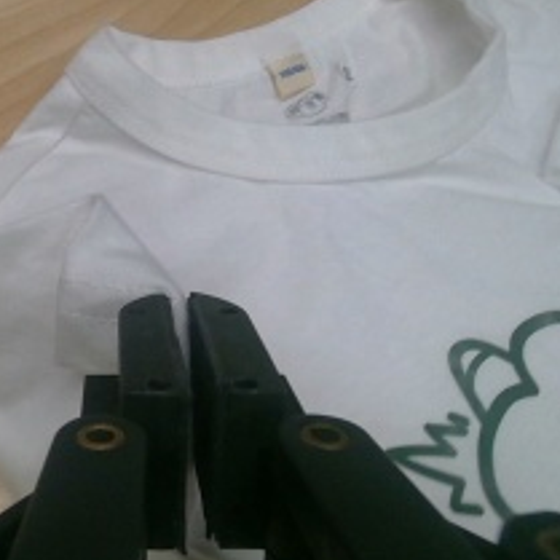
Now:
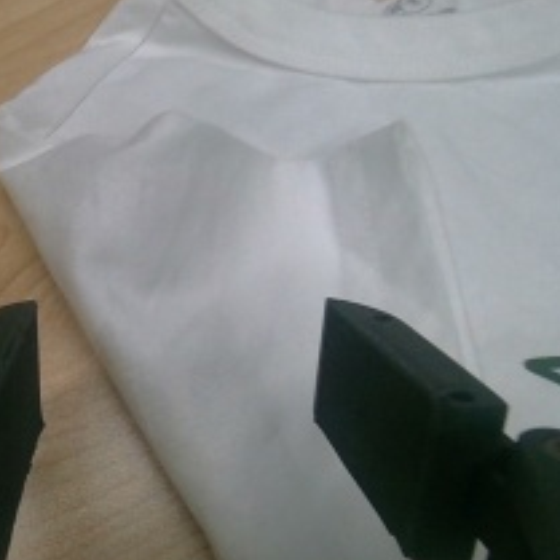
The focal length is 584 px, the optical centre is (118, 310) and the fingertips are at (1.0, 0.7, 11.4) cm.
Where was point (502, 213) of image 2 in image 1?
[376, 309]
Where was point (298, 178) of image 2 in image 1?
[196, 274]
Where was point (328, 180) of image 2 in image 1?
[223, 277]
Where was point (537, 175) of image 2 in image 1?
[408, 273]
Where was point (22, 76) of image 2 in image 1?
out of view
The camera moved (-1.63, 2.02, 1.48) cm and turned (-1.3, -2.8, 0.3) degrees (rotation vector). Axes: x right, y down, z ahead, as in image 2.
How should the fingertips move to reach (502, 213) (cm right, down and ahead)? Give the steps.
Match in image 1: (376, 309)
Lens distortion: small
With the camera's turn undone = (376, 309) rotated by (1.3, 2.8, -0.3) degrees = (411, 294)
Parallax in x = 411 - 502 = -91 px
Pixels from centre = 411 - 118 = 293 px
Depth = (focal length * move right - pixels from centre * move ahead) / parallax = (584 * (-1.63) - 293 * 1.48) / (-91) = (-951.92 - 433.64) / (-91) = -1385.56 / (-91) = 15.2 cm
Right of the camera ~ 10.1 cm
Down from the camera ~ -2.6 cm
Offset = (right, down, depth) - fingertips = (10.1, -2.6, 15.2) - (1.0, 0.7, 11.4) = (9.1, -3.3, 3.8) cm
Between the fingers? no
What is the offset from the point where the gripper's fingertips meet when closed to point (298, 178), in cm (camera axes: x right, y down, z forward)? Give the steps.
Match in image 1: (196, 274)
Lens distortion: small
With the camera's turn undone = (196, 274) rotated by (1.3, 2.8, -0.3) degrees = (225, 260)
Parallax in y = 260 - 178 = 82 px
Pixels from centre = 260 - 310 = -50 px
Depth = (focal length * move down - pixels from centre * move ahead) / parallax = (584 * 2.02 - (-50) * 1.48) / 82 = (1179.68 - (-74)) / 82 = 1253.68 / 82 = 15.3 cm
Right of the camera = (x - centre x) * depth / focal length = (298 - 118) * 15.3 / 584 = 4.7 cm
Down from the camera = (y - centre y) * depth / focal length = (178 - 310) * 15.3 / 584 = -3.5 cm
Offset = (right, down, depth) - fingertips = (4.7, -3.5, 15.3) - (1.0, 0.7, 11.4) = (3.7, -4.2, 3.9) cm
Between the fingers? no
